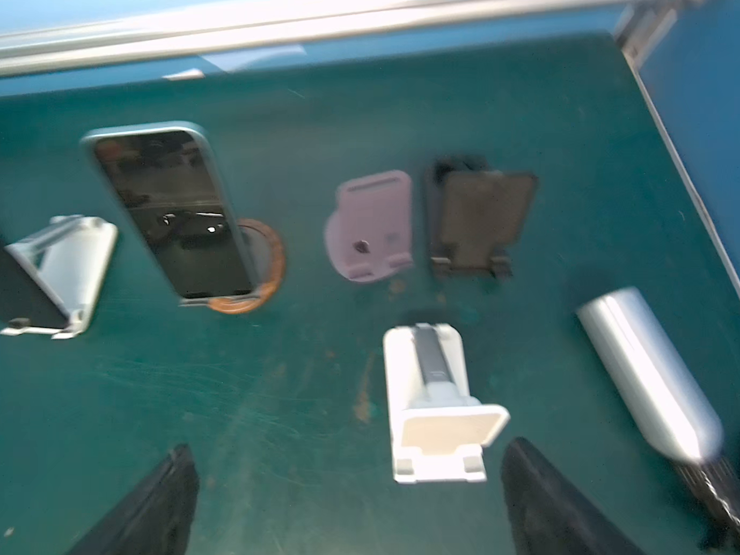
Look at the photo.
**Question:** If the black phone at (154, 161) were knocked straight sideways toward the farther of the photo's left and right edges, which edge would it head for, left or right?
**Answer:** Right.

**Question:** If a crop mistakenly cut the black phone out of the photo, which half was removed, right or left?
**Answer:** Left.

